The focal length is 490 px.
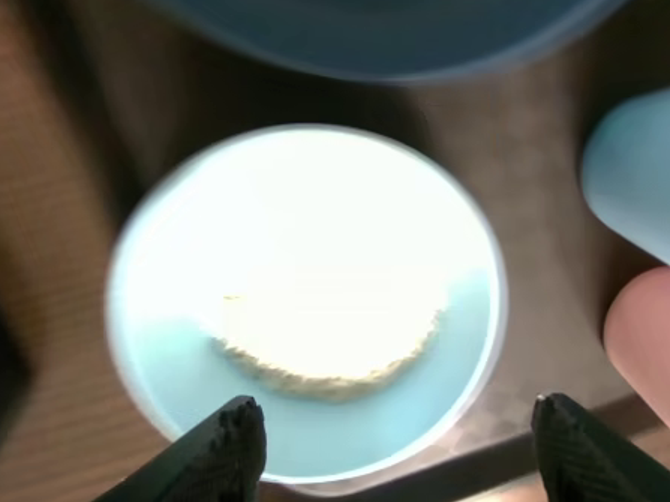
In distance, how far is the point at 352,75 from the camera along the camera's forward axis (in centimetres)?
13.4

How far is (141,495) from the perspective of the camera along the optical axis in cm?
6.4

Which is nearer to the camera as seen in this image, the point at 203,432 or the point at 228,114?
the point at 203,432

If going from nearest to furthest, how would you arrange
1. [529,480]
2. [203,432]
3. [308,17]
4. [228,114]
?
[203,432], [308,17], [228,114], [529,480]

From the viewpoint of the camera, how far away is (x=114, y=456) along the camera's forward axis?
0.214 metres

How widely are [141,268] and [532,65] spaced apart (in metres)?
0.157

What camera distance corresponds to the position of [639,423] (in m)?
0.227

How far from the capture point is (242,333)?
0.196 meters

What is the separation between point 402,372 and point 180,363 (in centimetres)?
8.1

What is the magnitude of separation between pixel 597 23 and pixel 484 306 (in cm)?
12.1

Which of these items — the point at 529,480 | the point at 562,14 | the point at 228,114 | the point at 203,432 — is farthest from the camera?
the point at 529,480

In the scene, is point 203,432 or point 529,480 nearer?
point 203,432

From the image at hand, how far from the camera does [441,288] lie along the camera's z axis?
180 millimetres

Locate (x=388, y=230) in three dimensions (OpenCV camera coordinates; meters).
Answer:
(0.021, -0.008, 0.183)

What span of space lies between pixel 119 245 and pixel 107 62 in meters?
0.064

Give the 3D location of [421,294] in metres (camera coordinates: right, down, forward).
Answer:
(0.034, 0.017, 0.188)

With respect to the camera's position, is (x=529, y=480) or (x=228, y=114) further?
(x=529, y=480)

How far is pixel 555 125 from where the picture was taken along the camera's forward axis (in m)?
0.187

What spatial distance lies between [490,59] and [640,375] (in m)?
0.142

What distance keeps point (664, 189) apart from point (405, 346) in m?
0.108

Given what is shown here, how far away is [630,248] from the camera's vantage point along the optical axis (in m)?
0.203

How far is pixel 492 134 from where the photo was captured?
187mm

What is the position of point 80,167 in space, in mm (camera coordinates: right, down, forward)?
(-89, -30, 184)
